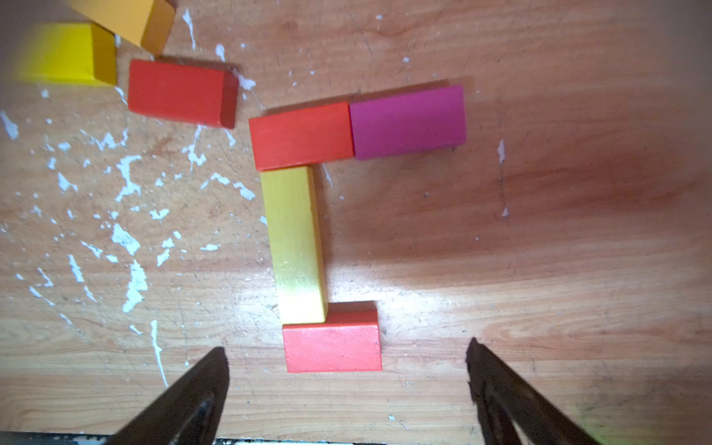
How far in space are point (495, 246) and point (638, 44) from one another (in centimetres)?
12.2

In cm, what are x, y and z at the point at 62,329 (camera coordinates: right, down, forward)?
(-22.7, 7.7, 18.7)

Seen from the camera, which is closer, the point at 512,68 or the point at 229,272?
the point at 512,68

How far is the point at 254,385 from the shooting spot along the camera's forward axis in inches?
7.11

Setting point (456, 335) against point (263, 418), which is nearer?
point (456, 335)

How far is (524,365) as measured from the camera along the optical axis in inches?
6.37

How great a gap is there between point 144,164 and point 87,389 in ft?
0.573

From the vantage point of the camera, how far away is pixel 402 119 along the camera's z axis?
0.134 m

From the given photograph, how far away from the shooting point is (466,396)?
6.61 inches

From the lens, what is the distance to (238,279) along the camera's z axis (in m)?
0.171

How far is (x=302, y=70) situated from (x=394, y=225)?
0.105 meters

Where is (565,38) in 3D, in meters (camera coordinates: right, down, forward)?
(0.114, -0.093, 0.137)

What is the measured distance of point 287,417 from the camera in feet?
0.596

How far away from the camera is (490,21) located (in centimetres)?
13.9

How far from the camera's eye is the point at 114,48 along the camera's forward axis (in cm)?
15.4

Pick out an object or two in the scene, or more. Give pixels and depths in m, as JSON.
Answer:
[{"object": "red block", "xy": [333, 343], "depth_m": 0.153}]

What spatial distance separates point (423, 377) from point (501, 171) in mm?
132

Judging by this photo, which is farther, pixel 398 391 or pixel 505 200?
pixel 398 391
